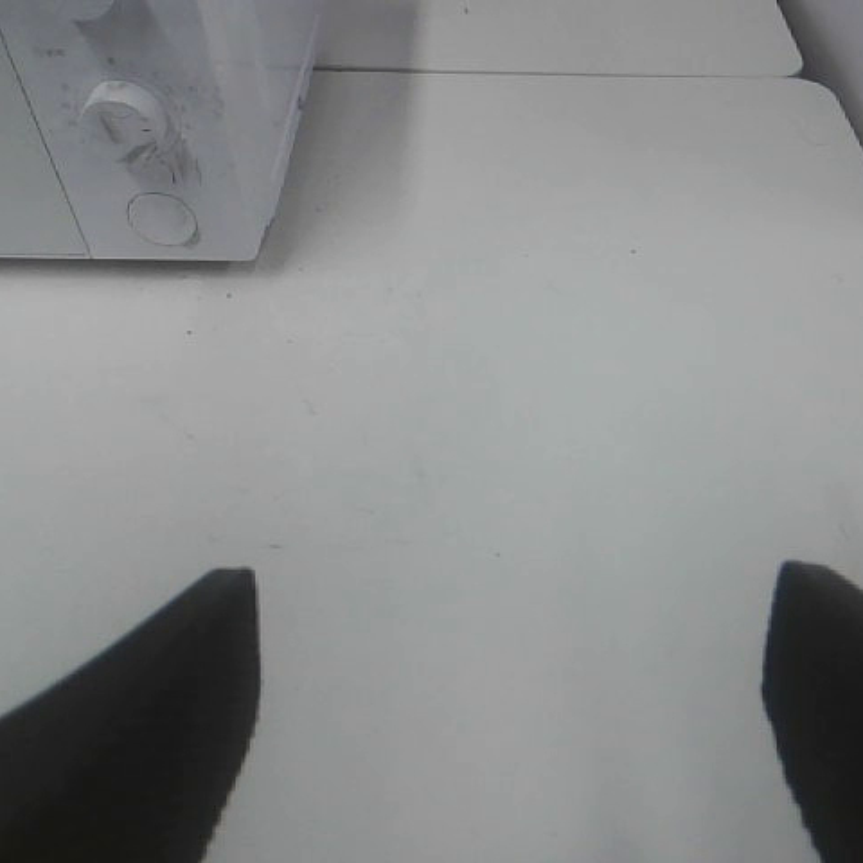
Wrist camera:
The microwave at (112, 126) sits 39.7 centimeters from the gripper's fingertips.
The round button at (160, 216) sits 43.4 centimeters from the gripper's fingertips.
